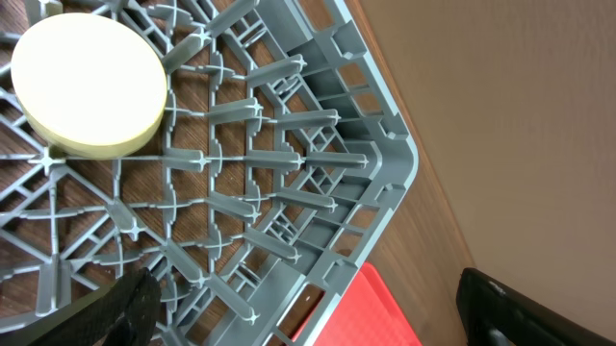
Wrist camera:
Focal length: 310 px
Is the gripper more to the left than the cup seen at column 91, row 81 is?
no
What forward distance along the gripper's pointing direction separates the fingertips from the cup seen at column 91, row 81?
0.070 metres
